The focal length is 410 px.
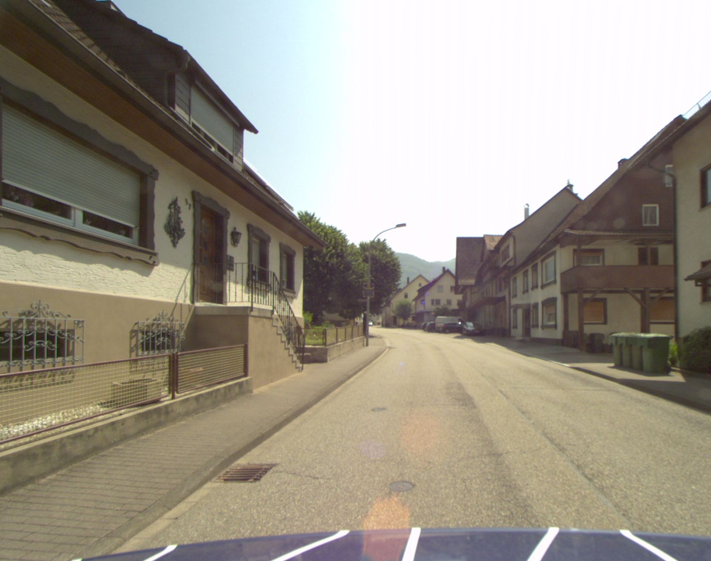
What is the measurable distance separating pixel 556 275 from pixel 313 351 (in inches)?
587

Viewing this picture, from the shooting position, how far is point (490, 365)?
1464cm

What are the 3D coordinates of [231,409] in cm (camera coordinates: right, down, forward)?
(-214, 233, 751)

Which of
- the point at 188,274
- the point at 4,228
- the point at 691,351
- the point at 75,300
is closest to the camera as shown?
the point at 4,228

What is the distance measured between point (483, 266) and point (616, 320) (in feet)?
114

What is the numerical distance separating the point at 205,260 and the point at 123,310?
2.93m

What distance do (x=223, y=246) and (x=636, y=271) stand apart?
58.4 feet

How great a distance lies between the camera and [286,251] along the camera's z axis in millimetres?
13936

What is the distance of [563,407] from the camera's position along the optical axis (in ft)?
23.9

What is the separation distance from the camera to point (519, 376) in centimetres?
1154

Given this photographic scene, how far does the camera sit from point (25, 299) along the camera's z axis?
5.50 meters

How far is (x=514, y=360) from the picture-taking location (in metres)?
16.8

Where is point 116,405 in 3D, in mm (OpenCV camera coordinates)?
(-3126, 1709, 5869)

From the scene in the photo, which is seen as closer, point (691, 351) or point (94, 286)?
point (94, 286)

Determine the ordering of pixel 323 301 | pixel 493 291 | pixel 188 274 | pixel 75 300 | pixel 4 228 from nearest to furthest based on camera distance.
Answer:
pixel 4 228, pixel 75 300, pixel 188 274, pixel 323 301, pixel 493 291

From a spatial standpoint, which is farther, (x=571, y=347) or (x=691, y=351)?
(x=571, y=347)

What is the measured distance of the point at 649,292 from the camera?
1743 centimetres

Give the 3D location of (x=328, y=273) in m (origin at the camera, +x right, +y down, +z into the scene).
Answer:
(-1.83, -0.44, 33.23)

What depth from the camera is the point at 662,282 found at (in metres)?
17.2

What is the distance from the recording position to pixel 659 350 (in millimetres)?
9873

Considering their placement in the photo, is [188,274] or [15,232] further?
[188,274]

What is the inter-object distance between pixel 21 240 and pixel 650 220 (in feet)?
81.8

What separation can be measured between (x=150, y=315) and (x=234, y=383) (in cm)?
198
